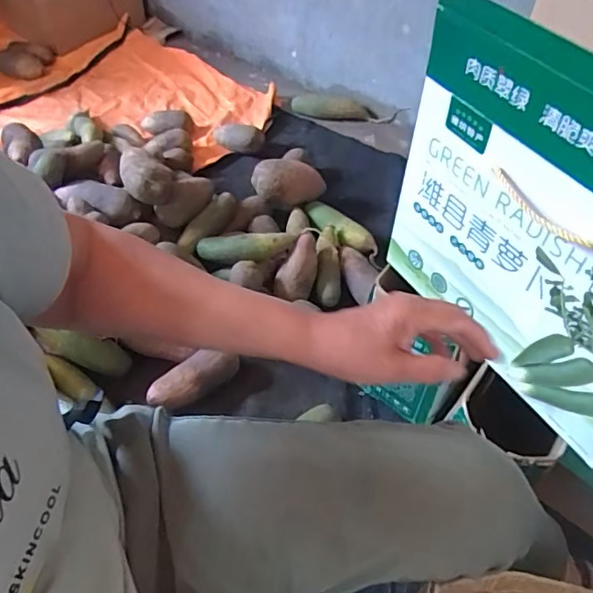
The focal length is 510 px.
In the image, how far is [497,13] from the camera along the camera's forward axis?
0.393m

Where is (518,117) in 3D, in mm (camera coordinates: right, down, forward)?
(185, -149, 424)

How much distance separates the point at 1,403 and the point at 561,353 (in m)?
0.473

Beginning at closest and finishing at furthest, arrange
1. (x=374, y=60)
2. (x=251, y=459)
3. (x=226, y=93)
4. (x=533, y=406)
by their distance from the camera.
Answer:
(x=251, y=459) → (x=533, y=406) → (x=374, y=60) → (x=226, y=93)

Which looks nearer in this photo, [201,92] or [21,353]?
[21,353]

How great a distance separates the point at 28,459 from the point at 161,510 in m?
0.163

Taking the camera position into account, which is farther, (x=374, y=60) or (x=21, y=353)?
(x=374, y=60)

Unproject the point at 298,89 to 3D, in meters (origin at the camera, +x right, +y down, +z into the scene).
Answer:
(0.006, -0.592, 1.455)

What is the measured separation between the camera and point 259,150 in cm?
125.1

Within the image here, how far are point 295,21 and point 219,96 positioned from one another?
276mm

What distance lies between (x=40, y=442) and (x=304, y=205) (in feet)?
2.941

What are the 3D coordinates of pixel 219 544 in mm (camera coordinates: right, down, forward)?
(-57, 184, 378)

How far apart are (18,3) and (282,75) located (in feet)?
2.387

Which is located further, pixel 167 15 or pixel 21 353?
pixel 167 15

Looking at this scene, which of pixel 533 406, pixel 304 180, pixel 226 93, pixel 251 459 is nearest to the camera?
pixel 251 459

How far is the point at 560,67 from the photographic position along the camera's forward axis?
0.370m

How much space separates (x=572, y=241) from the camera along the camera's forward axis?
423 mm

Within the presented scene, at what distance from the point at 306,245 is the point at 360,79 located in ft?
2.027

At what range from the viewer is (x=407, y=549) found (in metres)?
0.353

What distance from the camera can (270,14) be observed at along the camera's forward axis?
134.5cm

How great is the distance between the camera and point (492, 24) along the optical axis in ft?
1.315

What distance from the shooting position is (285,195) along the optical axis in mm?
1068

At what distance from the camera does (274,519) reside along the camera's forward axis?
1.227ft
